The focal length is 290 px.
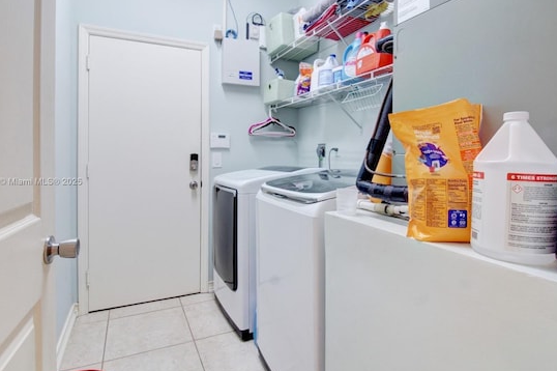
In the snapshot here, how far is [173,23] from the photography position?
2.53 m

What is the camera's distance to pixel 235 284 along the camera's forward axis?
6.52 ft

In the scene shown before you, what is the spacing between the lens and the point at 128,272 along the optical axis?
2.46 m

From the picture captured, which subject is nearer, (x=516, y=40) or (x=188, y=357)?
(x=516, y=40)

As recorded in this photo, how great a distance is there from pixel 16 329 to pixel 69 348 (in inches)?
68.9

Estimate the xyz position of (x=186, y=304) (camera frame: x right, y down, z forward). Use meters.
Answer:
(-0.77, 1.00, 2.50)

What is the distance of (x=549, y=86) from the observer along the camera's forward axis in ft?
2.08

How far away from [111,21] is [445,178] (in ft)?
8.96

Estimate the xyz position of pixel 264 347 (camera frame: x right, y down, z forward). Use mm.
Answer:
(-77, 896, 1636)

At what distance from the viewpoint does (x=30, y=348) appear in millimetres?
645

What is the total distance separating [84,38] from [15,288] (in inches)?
93.2

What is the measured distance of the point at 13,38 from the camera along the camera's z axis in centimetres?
56

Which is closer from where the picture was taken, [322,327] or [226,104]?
[322,327]

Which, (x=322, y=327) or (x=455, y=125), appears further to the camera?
(x=322, y=327)

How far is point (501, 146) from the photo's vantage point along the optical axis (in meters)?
0.56

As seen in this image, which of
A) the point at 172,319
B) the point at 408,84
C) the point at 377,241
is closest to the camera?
the point at 377,241

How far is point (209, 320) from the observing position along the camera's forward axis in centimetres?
224

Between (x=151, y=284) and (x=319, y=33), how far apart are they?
95.1 inches

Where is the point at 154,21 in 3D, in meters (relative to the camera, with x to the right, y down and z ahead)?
(-1.04, -1.38, 2.47)

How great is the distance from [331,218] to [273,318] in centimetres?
76

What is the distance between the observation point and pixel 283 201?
4.60 ft

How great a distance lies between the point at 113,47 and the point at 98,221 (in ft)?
4.57

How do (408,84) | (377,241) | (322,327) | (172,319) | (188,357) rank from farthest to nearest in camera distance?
(172,319)
(188,357)
(322,327)
(408,84)
(377,241)
